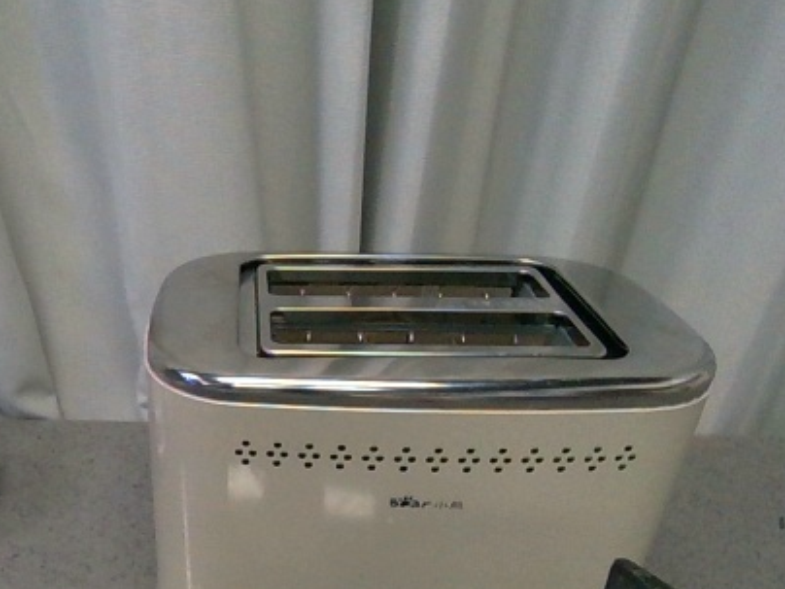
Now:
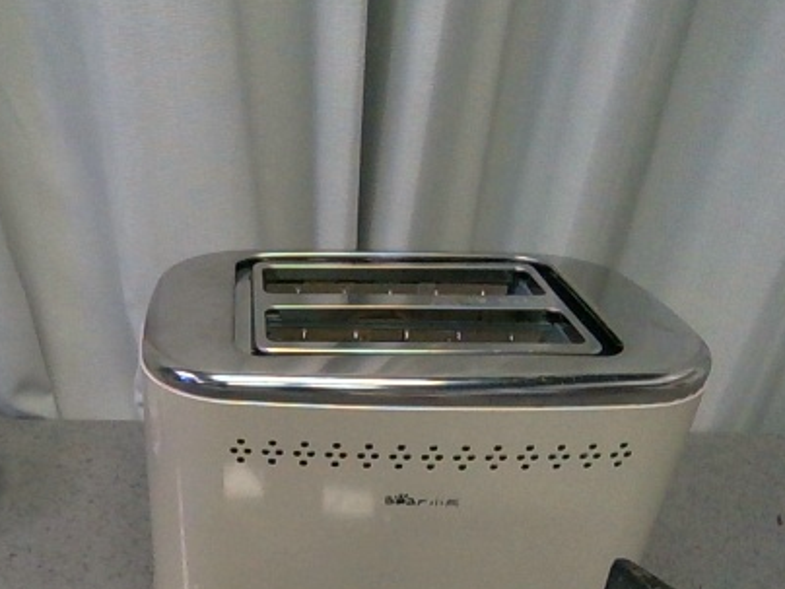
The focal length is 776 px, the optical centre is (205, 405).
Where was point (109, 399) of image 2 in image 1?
[112, 400]
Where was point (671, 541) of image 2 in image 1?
[674, 544]
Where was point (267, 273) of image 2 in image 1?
[271, 275]
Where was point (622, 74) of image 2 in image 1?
[626, 78]
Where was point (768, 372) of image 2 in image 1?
[770, 375]
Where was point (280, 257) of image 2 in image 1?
[284, 259]
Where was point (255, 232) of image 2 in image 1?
[259, 234]
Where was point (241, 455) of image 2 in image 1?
[246, 457]
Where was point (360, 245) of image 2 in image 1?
[364, 248]
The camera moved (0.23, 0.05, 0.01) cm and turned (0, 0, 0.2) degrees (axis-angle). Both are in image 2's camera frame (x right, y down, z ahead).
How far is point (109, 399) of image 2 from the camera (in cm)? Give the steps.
Match in image 1: (112, 400)
Lens distortion: small
With the camera's turn undone = (112, 400) rotated by (0, 0, -0.2) degrees = (112, 400)
Parallax in x = 112 - 109 = 3 px, too small to triangulate
Depth ≈ 62.8 cm
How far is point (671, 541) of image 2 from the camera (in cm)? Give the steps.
Match in image 1: (674, 544)
Lens distortion: small
With the camera's turn undone = (674, 544) rotated by (0, 0, -0.2) degrees = (674, 542)
Parallax in x = 674 - 671 = 3 px, too small to triangulate
Depth ≈ 50.2 cm
